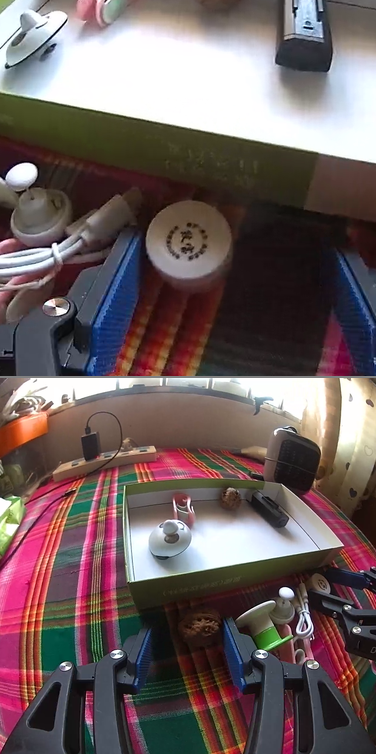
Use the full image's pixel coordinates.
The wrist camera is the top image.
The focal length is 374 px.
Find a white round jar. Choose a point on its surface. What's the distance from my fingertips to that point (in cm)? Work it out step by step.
Where the fingertips would meet: pixel (233, 241), depth ≈ 12.9 cm
White round jar: pixel (188, 242), depth ≈ 10.9 cm
Forward = object depth - fingertip depth = 10.9 - 12.9 = -2.0 cm
Right of the fingertips ≈ -1.4 cm
Down from the fingertips ≈ -0.5 cm
Distance = √(forward² + right² + down²) = √((-2.0)² + (-1.4)² + (-0.5)²) = 2.5 cm
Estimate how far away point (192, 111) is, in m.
0.164
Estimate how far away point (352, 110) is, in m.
0.160
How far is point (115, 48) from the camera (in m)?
0.197
